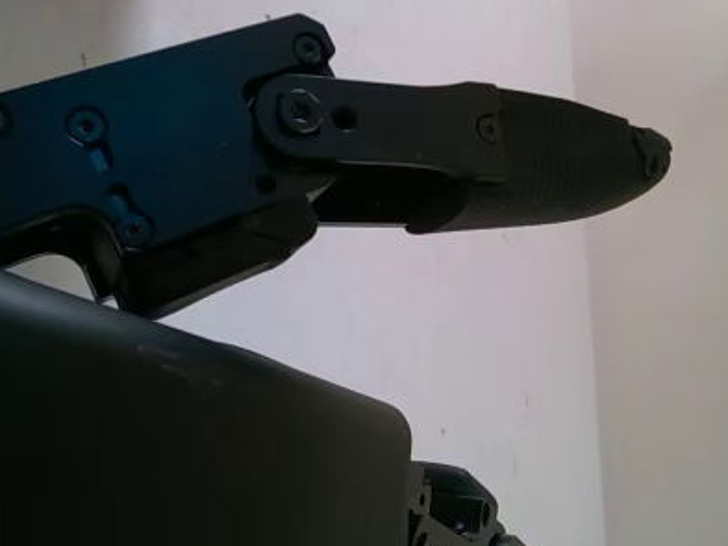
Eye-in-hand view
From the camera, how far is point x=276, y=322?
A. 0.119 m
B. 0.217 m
B
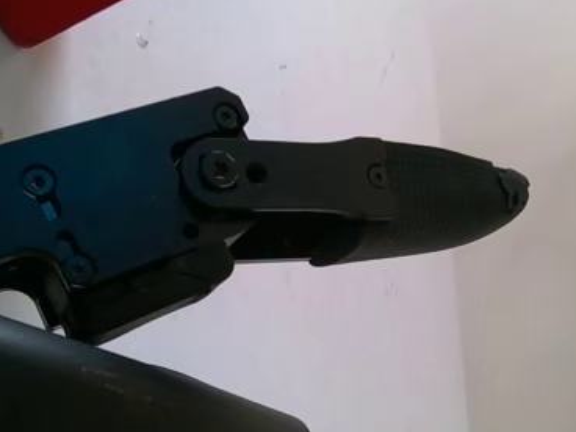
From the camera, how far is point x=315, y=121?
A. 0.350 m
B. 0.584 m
A
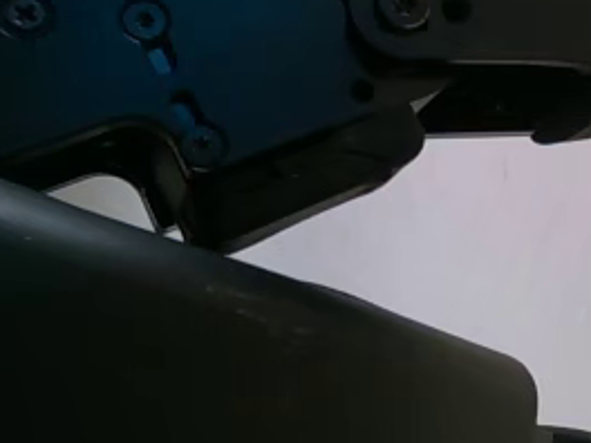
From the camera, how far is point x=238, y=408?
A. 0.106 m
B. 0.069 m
B
